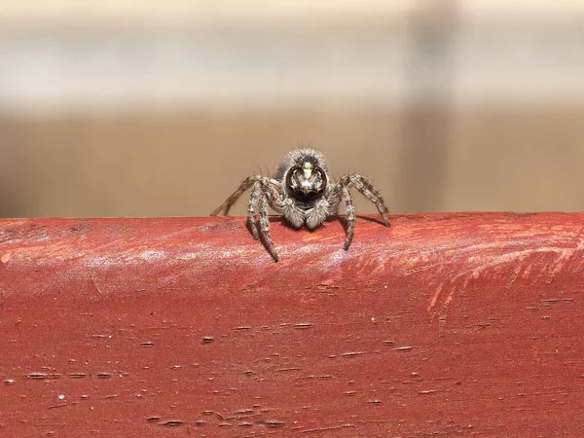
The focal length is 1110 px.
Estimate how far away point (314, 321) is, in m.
0.07
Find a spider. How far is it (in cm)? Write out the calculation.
Location: (301, 196)
Endpoints: (211, 213), (379, 192)
Span in pixels = sqrt((379 - 211)**2 + (213 - 192)**2) = 169 px
Actual span ~ 1.3 cm
Distance from the camera = focal length * actual span / span in pixels = 1110 * 1.3 / 169 = 8.5 cm
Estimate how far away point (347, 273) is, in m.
0.07
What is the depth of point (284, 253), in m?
0.07
